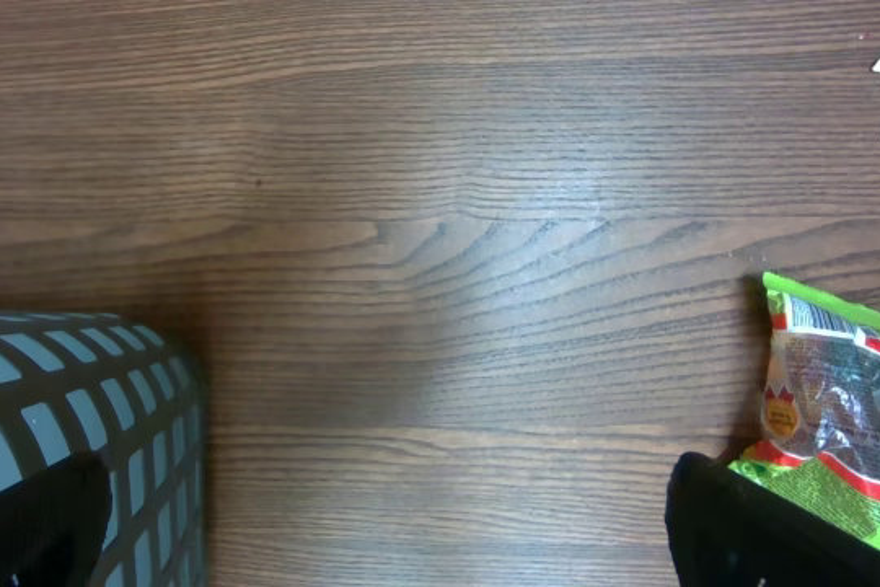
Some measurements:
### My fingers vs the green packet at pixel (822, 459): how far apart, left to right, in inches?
In the left-right direction, the green packet at pixel (822, 459) is displaced from the claw by 9.2 inches right.

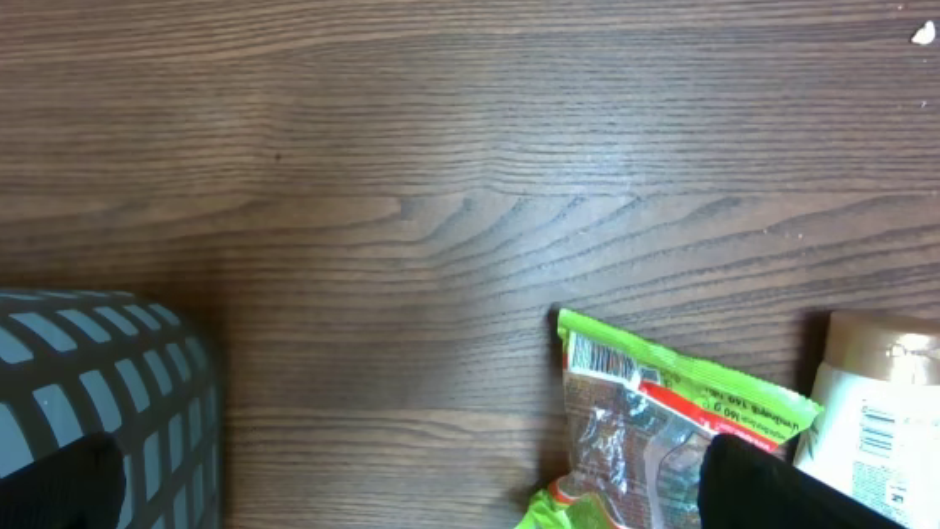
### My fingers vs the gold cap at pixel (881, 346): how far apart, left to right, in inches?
In the left-right direction, the gold cap at pixel (881, 346) is displaced from the claw by 9.1 inches right.

